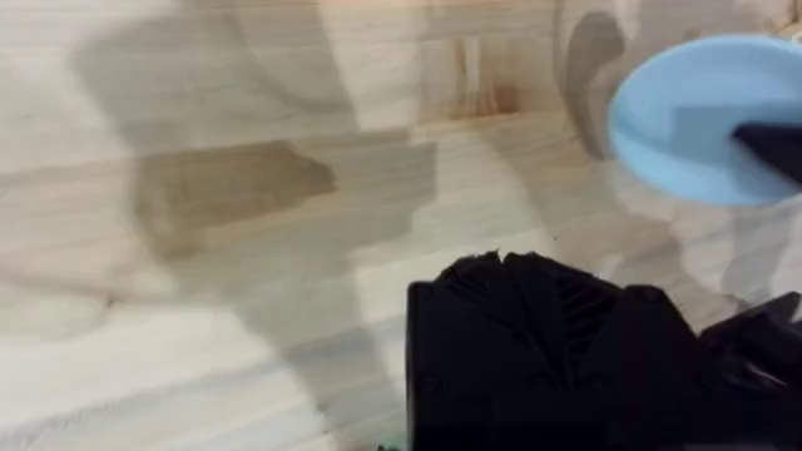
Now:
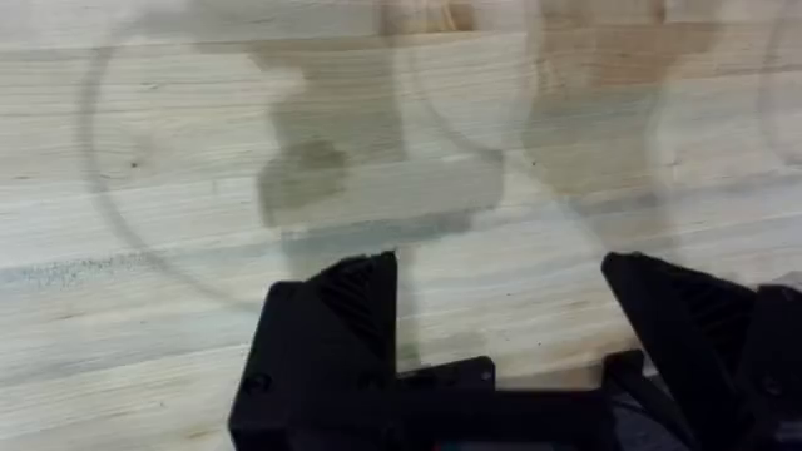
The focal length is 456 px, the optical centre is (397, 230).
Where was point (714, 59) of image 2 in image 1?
hidden
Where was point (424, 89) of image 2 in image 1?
[460, 178]
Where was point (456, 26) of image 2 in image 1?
[498, 109]
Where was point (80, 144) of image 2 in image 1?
[34, 292]
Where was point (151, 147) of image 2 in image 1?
[135, 281]
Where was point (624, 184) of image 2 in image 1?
[630, 246]
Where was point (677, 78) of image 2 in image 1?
hidden
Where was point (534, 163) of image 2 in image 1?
[557, 238]
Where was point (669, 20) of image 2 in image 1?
hidden
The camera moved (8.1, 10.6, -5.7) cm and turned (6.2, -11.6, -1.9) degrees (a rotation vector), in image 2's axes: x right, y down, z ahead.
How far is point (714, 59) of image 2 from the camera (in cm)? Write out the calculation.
In image 1: hidden, so can't triangulate
Estimated depth ≈ 39.5 cm
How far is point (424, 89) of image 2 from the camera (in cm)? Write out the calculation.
In image 1: (460, 178)
Lens distortion: small
Without the rotation = (460, 178) rotated by (-6.2, 11.6, 1.9) degrees = (558, 230)
Shift in y = 230 − 89 = 141 px
Pixels from centre = 230 − 230 = 0 px
Depth = (focal length × move down − pixels from centre × move ahead) / shift = (456 × 10.6 − 0 × (-5.7)) / 141 = (4833.6 − 0) / 141 = 4833.6 / 141 = 34.3 cm
